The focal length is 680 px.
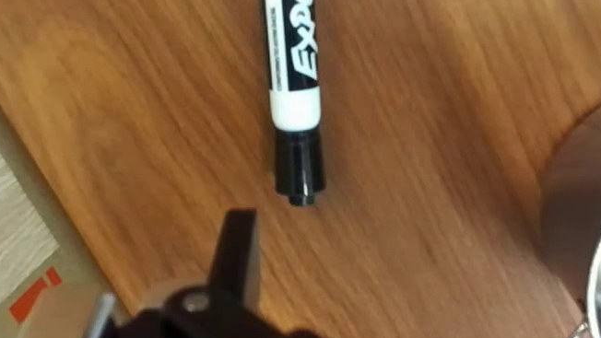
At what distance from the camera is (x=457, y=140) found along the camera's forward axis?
0.237 metres

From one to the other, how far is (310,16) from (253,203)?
0.076m

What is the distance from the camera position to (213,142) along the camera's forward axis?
0.249 metres

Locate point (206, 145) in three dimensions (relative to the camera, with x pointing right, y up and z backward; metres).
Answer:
(-0.034, 0.009, -0.250)

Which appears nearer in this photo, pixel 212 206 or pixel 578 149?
pixel 578 149

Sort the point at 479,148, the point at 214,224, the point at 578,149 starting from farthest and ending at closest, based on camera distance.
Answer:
1. the point at 214,224
2. the point at 479,148
3. the point at 578,149

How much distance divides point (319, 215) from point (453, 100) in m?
0.065

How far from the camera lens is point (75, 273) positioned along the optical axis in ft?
0.881

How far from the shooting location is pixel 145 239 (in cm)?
26.4

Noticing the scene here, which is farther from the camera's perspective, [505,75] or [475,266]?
[475,266]

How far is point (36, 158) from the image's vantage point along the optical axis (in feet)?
0.851

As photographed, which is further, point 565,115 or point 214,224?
point 214,224

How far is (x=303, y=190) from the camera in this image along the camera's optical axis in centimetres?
23.6

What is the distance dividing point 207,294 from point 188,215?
5.67 inches

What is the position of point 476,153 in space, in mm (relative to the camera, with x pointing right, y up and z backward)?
(62, 6, -238)

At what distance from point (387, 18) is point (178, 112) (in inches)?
3.24

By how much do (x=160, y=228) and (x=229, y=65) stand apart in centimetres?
7.0

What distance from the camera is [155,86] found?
0.245 m

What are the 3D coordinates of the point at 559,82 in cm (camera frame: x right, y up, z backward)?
(8.9, 3.0, -22.7)

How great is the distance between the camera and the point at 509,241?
24.6 cm

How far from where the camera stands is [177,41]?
0.784 ft

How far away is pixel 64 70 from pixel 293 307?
0.123 m

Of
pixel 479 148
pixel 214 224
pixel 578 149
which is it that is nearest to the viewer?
pixel 578 149
